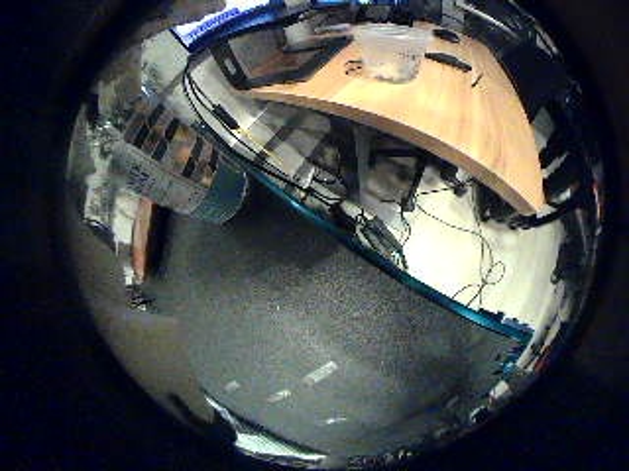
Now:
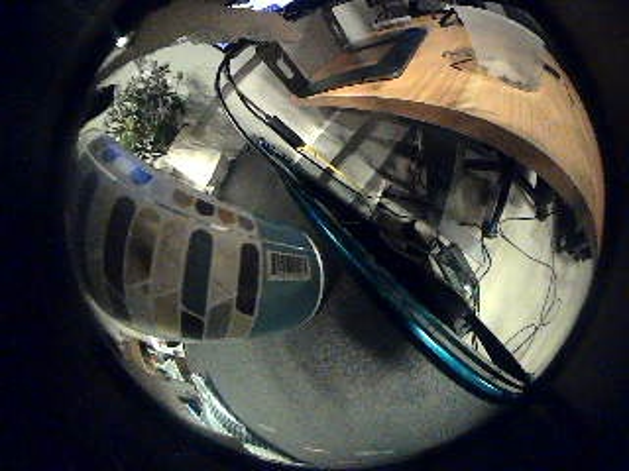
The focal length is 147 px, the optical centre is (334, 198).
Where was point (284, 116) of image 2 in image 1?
[226, 105]
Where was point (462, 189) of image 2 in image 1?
[383, 173]
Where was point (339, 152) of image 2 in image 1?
[270, 138]
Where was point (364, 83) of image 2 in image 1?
[284, 83]
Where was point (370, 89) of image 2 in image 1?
[287, 88]
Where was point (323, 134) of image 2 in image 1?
[255, 123]
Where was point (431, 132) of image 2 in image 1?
[338, 121]
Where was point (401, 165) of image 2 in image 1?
[329, 154]
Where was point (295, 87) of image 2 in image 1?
[235, 81]
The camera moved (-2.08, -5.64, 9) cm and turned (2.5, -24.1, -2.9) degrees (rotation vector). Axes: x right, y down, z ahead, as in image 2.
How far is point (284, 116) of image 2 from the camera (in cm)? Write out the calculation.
Match in image 1: (226, 105)
Lens distortion: too large to triangulate
Depth ≈ 44.7 cm
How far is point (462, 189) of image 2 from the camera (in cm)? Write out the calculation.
Match in image 1: (383, 173)
Lens distortion: too large to triangulate
Depth ≈ 65.0 cm
